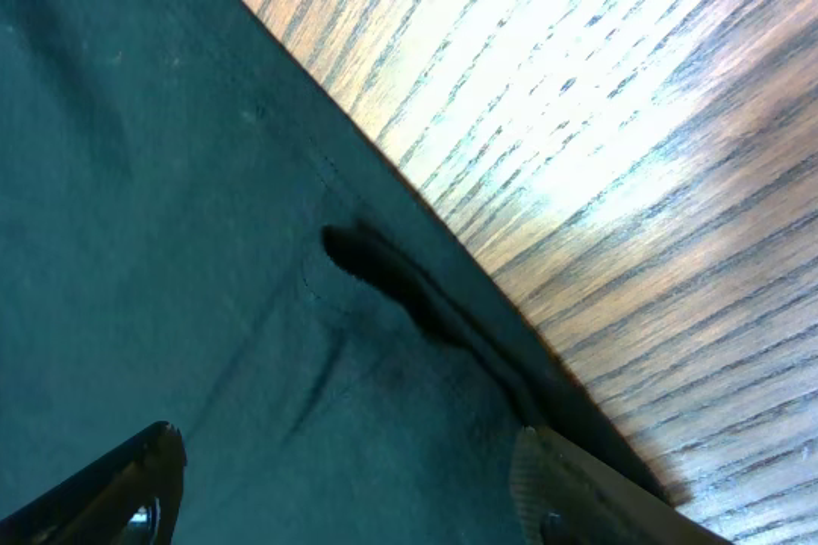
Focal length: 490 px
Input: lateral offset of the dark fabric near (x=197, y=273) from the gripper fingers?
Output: left by 5.7 cm
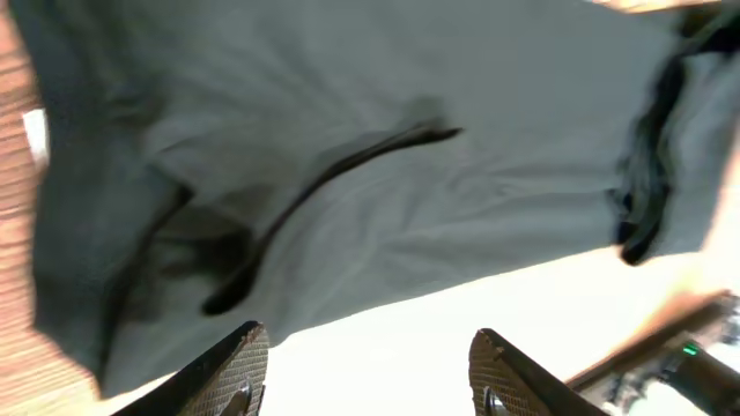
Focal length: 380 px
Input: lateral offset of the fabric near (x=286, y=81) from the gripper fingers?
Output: left by 3.9 cm
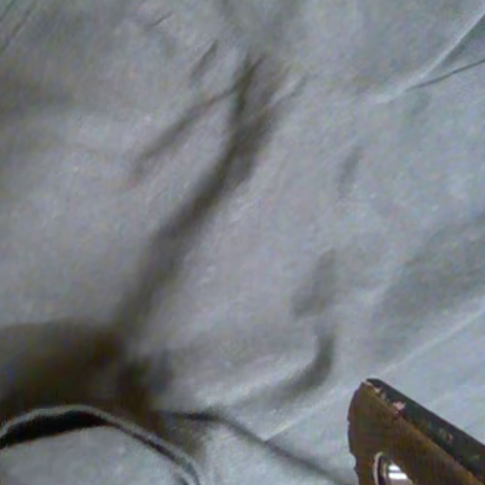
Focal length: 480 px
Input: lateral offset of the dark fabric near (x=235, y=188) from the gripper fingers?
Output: right by 2.4 cm
